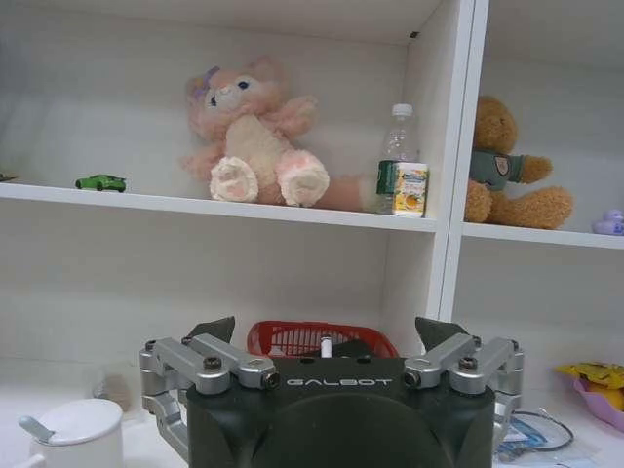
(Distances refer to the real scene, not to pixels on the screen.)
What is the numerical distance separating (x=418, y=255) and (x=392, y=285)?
13.6 cm

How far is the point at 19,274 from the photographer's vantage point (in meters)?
0.731

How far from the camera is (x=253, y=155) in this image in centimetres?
60.9

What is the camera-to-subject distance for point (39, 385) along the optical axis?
65.5 centimetres

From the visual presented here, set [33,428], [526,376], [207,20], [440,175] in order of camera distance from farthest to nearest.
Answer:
[526,376]
[207,20]
[440,175]
[33,428]

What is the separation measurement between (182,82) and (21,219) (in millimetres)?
404

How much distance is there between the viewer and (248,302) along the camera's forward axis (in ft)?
2.472

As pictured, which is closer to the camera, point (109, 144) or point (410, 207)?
point (410, 207)

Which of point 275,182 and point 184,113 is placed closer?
point 275,182

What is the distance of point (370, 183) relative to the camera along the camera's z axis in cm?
67.1

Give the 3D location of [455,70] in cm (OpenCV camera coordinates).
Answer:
(19.8, -22.2, 50.5)

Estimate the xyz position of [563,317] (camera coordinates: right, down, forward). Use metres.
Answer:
(0.535, 0.168, 0.792)

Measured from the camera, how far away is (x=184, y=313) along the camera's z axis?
75.0 centimetres

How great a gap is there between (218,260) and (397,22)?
1.743 ft

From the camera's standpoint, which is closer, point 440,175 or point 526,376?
point 440,175

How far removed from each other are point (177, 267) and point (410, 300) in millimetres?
440

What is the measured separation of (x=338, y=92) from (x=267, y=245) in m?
0.324

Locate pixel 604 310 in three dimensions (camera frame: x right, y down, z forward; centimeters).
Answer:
(62.5, 15.4, 79.5)

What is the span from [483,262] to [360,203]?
11.87 inches

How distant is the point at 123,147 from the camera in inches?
28.23

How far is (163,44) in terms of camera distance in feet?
2.304

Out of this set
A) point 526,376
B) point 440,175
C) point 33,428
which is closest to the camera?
point 33,428

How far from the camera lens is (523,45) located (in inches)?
26.52
